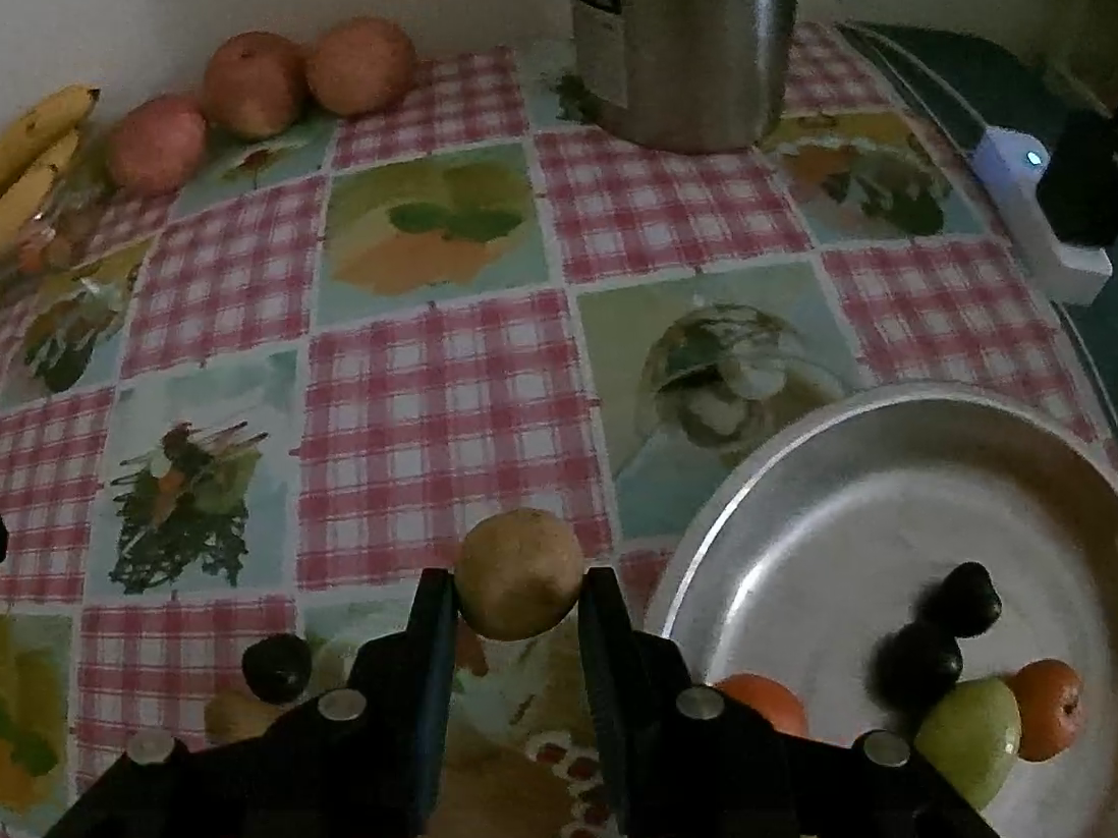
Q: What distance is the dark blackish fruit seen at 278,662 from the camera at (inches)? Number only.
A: 8.0
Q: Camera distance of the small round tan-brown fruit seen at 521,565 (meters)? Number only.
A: 0.111
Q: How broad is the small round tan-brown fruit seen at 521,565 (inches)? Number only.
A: 0.9
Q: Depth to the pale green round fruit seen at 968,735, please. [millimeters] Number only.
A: 138
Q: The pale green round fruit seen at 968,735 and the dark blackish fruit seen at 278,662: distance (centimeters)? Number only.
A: 23.6
